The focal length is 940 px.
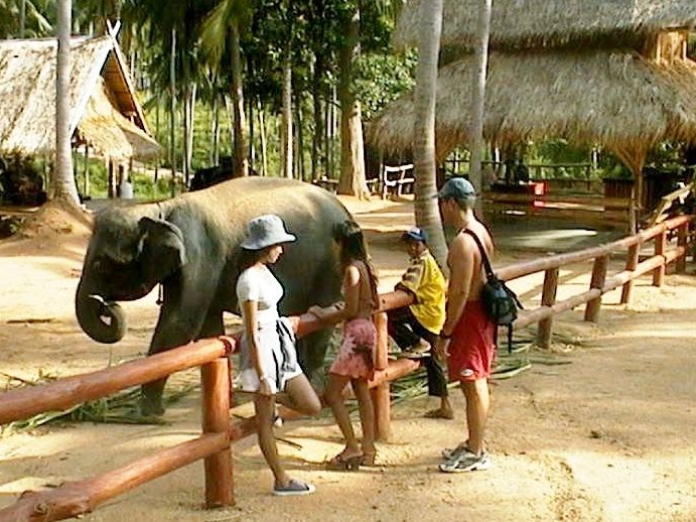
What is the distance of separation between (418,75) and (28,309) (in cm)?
508

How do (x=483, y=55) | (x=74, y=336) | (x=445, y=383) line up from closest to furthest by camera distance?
1. (x=445, y=383)
2. (x=74, y=336)
3. (x=483, y=55)

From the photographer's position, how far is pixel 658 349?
8249 millimetres

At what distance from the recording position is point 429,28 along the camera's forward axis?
1057 centimetres

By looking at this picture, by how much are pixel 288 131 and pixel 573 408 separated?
652 inches

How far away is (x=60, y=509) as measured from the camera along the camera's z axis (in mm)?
3399

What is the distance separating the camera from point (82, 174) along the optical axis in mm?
35153

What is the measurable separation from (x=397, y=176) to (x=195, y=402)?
24529 millimetres

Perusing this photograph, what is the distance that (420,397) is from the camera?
21.2 ft

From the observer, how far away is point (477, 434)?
4977mm

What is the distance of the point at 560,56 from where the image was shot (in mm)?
15976

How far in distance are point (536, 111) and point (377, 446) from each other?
414 inches

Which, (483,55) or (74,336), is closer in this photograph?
(74,336)

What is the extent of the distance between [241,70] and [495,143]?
10.5 meters

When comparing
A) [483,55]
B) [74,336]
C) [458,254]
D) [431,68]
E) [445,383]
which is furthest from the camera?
[483,55]

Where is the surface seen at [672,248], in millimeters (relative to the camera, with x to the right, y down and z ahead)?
(4773, -185, 13979)

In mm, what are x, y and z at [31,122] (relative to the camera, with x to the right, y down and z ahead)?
(-5370, -2351, 15944)

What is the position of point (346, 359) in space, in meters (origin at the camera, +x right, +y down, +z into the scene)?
(-0.01, 0.51, 4.91)

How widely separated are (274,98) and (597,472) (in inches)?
843

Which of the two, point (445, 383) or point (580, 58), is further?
point (580, 58)

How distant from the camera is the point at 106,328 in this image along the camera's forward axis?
5882 millimetres

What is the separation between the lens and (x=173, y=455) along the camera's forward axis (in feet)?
13.2

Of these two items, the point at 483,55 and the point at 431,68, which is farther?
the point at 483,55
